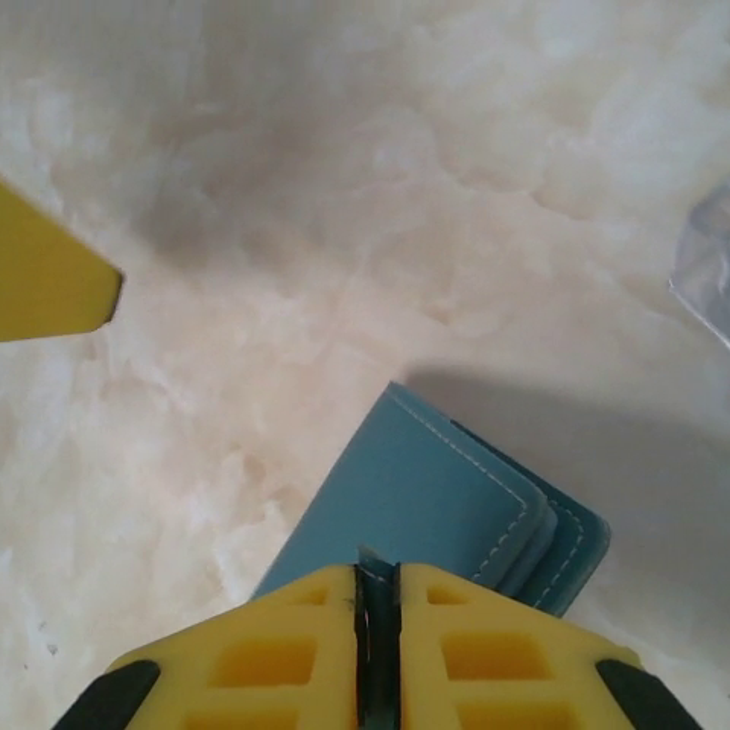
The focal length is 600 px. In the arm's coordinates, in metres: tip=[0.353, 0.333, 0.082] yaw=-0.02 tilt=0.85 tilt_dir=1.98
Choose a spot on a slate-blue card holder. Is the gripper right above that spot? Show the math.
Slate-blue card holder: pixel (415, 510)
Spot straight below the gripper: (495, 579)
Offset right in the picture ≈ -0.008 m
Offset up in the picture ≈ 0.016 m
Picture right, in the arm's axes = (cos(yaw), sin(yaw)) = (cos(-0.02), sin(-0.02)) = (1.000, -0.020)
Picture up, in the arm's axes = (-sin(yaw), cos(yaw)) = (0.020, 1.000)
Move = offset right * picture right + offset up * picture up = -0.008 * (1.000, -0.020) + 0.016 * (0.020, 1.000) = (-0.008, 0.016) m
Target = tip + move = (0.353, 0.333) + (-0.008, 0.016) = (0.345, 0.349) m
Length of the move = sqrt((-0.008)^2 + 0.016^2) = 0.018 m
Lined up (within 0.02 m)? 0.018 < 0.02, so yes
